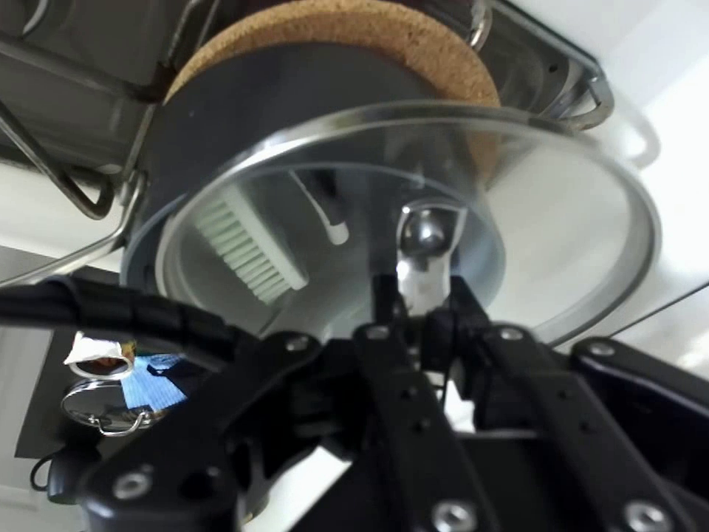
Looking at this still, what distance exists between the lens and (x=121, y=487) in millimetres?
81

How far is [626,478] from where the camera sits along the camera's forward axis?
0.261 feet

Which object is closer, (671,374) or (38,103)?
(671,374)

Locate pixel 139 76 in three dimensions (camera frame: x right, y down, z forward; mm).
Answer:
(-117, -103, 289)

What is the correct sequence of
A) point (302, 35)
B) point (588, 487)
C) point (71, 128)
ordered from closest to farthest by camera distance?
point (588, 487) → point (302, 35) → point (71, 128)

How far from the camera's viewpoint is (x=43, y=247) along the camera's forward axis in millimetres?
376

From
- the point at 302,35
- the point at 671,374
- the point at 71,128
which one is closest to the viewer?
the point at 671,374

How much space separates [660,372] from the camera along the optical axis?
11.8cm

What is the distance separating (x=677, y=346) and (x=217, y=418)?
277mm

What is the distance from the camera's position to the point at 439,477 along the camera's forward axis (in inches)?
3.07

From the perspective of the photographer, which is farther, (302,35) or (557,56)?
(557,56)

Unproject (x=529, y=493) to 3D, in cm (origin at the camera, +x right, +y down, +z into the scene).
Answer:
(2.7, 3.5, 8.6)

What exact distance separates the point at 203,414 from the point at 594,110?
0.302 metres

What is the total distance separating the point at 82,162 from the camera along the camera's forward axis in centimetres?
33.5

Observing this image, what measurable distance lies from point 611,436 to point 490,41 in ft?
0.886

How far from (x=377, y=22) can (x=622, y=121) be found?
0.196 metres

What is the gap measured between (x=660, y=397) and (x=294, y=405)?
2.96 inches

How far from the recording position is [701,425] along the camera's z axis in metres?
0.108

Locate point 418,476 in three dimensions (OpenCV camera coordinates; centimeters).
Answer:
(0.9, 3.0, 7.8)

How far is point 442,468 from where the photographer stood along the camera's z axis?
0.080 meters

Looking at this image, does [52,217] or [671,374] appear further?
[52,217]

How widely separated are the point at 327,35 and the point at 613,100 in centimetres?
18.6

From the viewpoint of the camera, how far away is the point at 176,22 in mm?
275
